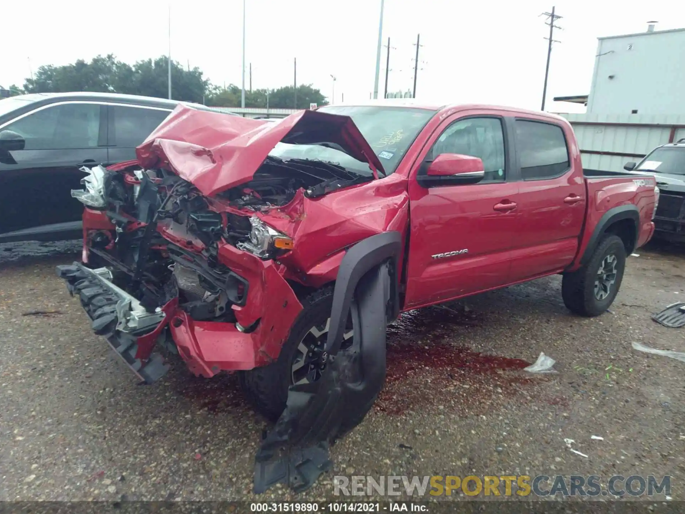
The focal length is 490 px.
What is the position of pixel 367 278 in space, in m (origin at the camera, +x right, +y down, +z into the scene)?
(0.13, 0.11, 2.57)

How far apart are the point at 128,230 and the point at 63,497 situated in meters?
1.63

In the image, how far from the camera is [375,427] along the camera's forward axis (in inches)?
112

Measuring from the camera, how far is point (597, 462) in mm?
2681

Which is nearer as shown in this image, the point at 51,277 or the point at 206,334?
the point at 206,334

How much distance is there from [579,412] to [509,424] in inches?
21.2

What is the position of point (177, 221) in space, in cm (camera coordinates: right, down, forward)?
(-95, -21, 284)

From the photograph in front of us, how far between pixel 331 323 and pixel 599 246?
3404 mm

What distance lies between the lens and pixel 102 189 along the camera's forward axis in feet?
10.7

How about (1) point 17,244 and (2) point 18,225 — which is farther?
(1) point 17,244

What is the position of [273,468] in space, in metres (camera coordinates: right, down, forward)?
(-0.33, 1.02, 2.37)

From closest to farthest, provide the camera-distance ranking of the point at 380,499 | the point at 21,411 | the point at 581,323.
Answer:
the point at 380,499, the point at 21,411, the point at 581,323

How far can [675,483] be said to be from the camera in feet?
8.36

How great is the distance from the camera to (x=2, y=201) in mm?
4696

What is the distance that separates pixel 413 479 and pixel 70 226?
437 cm

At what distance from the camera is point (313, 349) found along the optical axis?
8.88 ft

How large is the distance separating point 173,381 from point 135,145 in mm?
3344

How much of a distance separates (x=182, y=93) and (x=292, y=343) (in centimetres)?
5073

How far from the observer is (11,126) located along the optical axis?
4773 millimetres

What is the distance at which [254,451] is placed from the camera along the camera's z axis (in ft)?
8.44

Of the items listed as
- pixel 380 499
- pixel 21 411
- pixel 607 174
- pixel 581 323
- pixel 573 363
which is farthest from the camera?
pixel 607 174

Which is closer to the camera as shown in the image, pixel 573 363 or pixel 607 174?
pixel 573 363

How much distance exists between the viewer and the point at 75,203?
5133 millimetres
